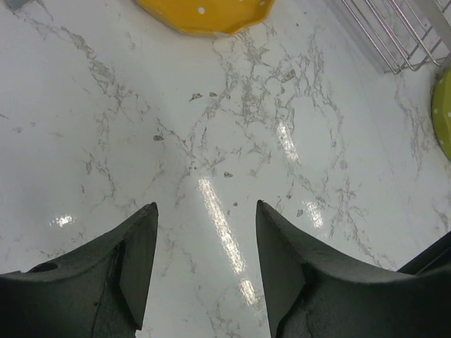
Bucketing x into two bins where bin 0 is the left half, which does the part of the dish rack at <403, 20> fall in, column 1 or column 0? Column 1.
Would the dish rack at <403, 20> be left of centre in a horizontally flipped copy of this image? Yes.
